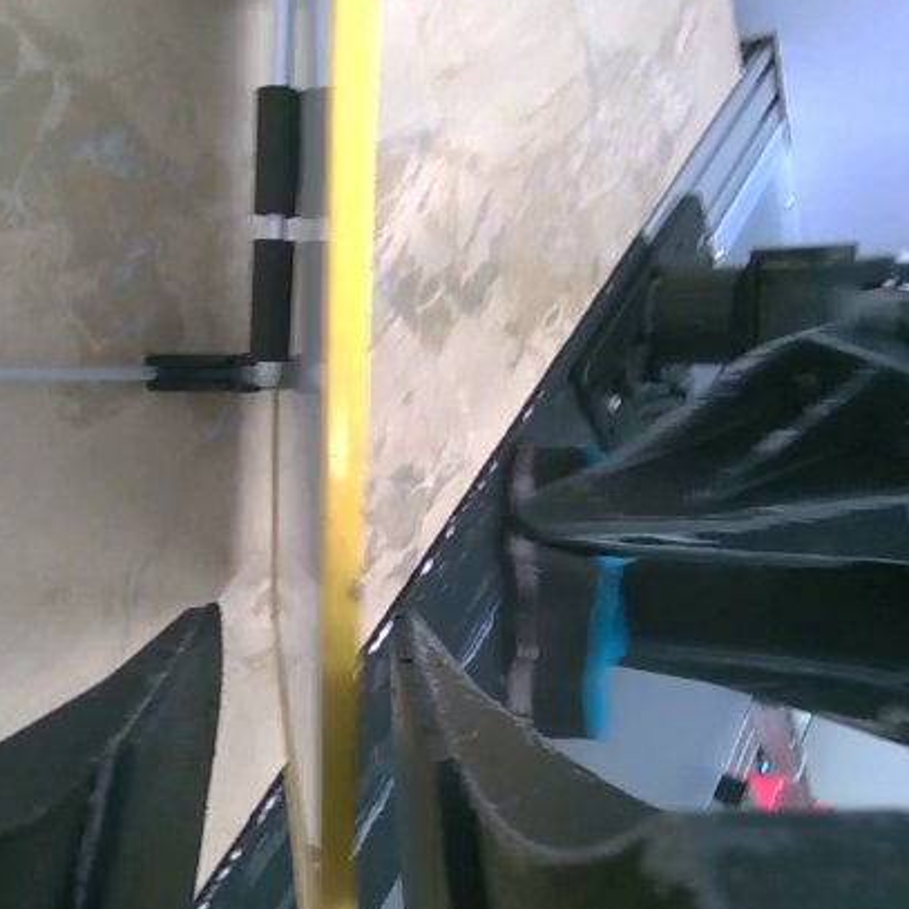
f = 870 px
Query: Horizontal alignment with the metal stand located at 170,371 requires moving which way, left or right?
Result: left
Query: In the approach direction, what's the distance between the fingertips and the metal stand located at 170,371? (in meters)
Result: 0.154
